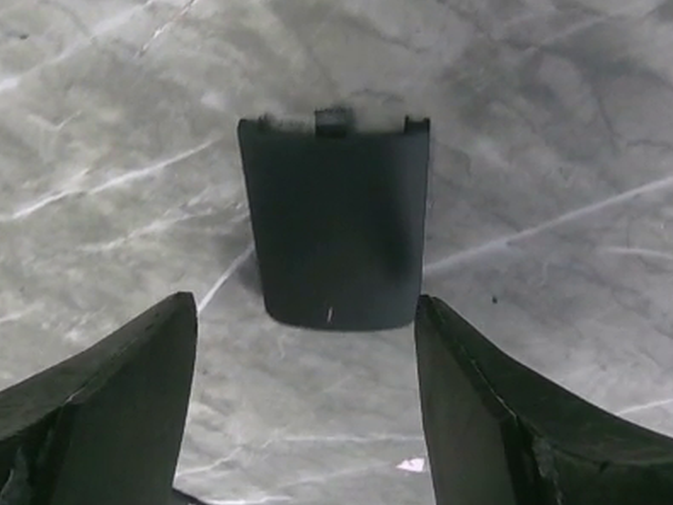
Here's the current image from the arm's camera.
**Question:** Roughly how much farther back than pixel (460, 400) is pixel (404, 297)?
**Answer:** 6.2 centimetres behind.

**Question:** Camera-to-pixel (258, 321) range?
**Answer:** The camera is 17.7 centimetres from pixel (258, 321).

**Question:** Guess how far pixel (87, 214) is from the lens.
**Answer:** That's 15.5 centimetres.

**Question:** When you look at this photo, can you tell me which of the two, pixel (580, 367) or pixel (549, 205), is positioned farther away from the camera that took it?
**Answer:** Looks like pixel (580, 367).

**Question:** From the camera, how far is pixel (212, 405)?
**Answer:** 20.4 centimetres from the camera.

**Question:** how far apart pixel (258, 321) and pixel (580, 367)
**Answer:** Around 8.6 centimetres.

